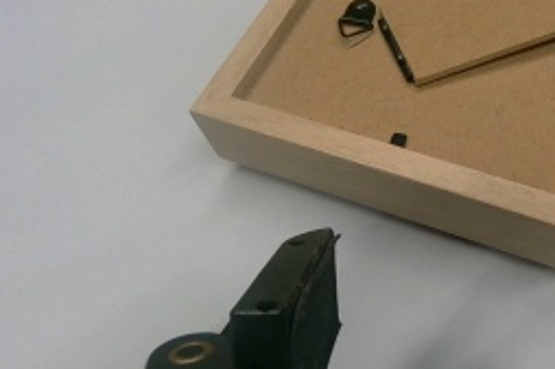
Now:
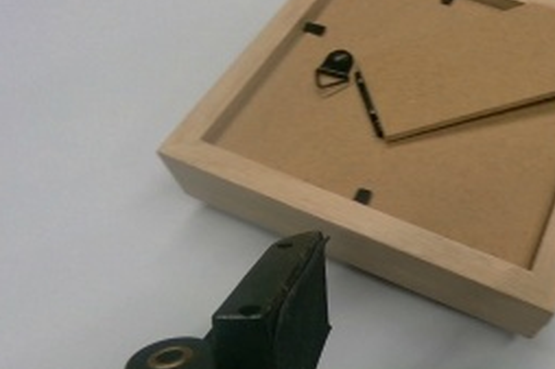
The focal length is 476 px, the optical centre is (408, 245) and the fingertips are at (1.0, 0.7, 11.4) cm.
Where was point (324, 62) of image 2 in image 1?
[345, 12]
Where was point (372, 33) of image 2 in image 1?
out of view
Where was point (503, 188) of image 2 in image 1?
[539, 123]
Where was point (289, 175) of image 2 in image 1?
[323, 124]
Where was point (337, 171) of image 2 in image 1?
[370, 118]
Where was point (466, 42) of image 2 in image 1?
out of view
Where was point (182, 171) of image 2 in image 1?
[215, 130]
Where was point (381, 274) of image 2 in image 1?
[416, 219]
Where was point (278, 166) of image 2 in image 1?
[311, 116]
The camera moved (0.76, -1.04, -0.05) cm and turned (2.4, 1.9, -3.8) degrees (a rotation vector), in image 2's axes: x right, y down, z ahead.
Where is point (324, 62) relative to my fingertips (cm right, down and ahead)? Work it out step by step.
Same point in image 1: (345, 12)
Lens distortion: small
Corrected for the turn = (345, 12) rotated by (-2.4, -1.9, 3.8) degrees = (345, 31)
Parallax in y = 31 − 62 = -31 px
Pixels from centre = 31 − 245 = -214 px
Depth = (focal length × move down − pixels from centre × move ahead) ÷ parallax = (476 × (-1.04) − (-214) × (-0.05)) ÷ (-31) = (-495.04 − 10.7) ÷ (-31) = -505.74 ÷ (-31) = 16.3 cm
Right of the camera = (x − centre x) × depth ÷ focal length = (324 − 408) × 16.3 ÷ 476 = -2.9 cm
Down from the camera = (y − centre y) × depth ÷ focal length = (62 − 245) × 16.3 ÷ 476 = -6.3 cm
Offset = (right, down, depth) − fingertips = (-2.9, -6.3, 16.3) − (1.0, 0.7, 11.4) = (-3.9, -7.0, 4.9) cm
Between the fingers? no
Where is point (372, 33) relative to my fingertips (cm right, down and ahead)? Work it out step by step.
Same point in image 1: out of view, so can't triangulate
Estimated depth ≈ 16.9 cm
Right of the camera = (x − centre x) × depth ÷ focal length = (372 − 408) × 16.9 ÷ 476 = -1.3 cm
Down from the camera = (y − centre y) × depth ÷ focal length = (33 − 245) × 16.9 ÷ 476 = -7.5 cm
Offset = (right, down, depth) − fingertips = (-1.3, -7.5, 16.9) − (1.0, 0.7, 11.4) = (-2.3, -8.2, 5.5) cm
Between the fingers? no
